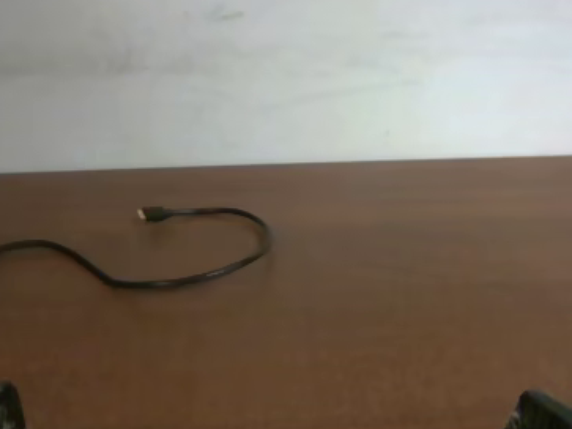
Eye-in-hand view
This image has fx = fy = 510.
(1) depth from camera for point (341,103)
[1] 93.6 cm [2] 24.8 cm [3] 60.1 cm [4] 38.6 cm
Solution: 3
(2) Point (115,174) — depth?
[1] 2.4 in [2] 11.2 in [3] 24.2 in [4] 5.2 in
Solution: 3
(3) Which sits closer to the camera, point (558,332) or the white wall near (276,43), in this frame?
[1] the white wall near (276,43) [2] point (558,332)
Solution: 2
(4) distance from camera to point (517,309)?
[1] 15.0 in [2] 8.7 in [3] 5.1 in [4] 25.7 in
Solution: 1
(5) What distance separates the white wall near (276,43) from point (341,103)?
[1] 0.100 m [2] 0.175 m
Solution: 1
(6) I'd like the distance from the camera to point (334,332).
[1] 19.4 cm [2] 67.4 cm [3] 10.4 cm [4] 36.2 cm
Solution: 4
